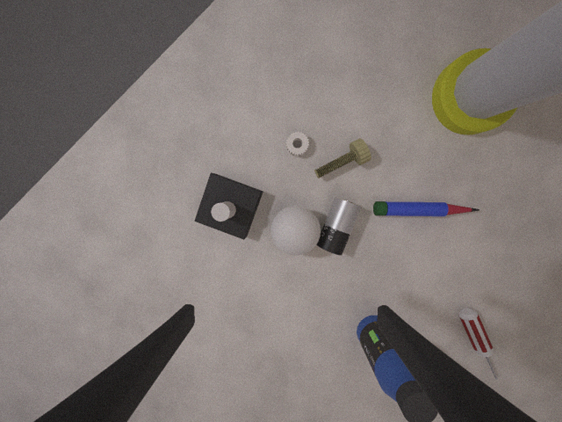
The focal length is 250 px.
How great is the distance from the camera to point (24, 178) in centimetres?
122.0

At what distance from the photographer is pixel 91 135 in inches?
12.40

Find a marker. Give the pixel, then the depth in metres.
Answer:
(418, 208), 0.292 metres

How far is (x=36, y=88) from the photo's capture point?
1181 millimetres

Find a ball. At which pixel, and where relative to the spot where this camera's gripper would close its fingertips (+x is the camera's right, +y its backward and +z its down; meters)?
[295,230], offset (0.013, -0.155, -0.023)

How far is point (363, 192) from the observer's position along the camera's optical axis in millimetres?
310

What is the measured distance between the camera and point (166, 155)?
0.314 meters

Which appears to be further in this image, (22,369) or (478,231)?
(22,369)

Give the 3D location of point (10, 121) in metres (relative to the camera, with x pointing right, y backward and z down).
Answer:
(-1.294, -1.199, -0.427)

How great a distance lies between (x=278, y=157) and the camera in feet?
1.016

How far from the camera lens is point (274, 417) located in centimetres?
33.9

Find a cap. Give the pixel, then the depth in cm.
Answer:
[223, 211], 26.4 cm

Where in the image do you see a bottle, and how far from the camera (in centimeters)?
[393, 373], 23.4 centimeters

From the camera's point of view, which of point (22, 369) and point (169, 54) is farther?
point (22, 369)

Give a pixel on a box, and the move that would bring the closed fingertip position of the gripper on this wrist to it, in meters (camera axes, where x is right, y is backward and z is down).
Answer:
[234,195], offset (-0.057, -0.188, -0.061)

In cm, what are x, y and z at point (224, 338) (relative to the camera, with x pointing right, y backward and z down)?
(-7.5, -33.2, 17.0)

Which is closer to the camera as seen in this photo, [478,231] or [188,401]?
[478,231]

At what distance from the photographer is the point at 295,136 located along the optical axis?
29.3 centimetres

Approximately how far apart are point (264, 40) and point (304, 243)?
245 millimetres

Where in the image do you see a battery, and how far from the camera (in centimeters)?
[338,226], 28.2 centimeters

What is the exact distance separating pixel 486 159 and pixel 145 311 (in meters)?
0.472

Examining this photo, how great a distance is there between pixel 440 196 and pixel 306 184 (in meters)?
0.165

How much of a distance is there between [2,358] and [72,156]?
29.8 cm
